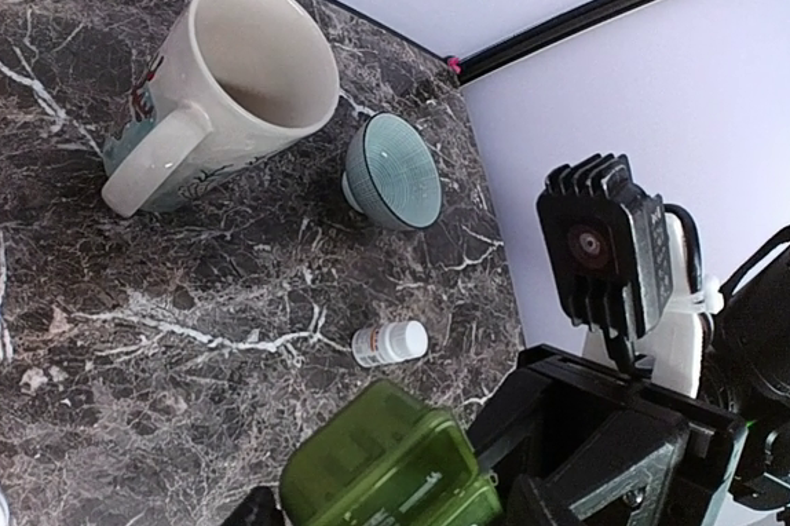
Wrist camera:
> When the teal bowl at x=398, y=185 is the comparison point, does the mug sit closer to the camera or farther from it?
closer
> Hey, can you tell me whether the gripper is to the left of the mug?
No
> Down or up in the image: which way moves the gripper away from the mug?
down
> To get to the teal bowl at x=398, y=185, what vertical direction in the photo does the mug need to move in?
down
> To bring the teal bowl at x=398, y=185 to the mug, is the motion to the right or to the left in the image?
left
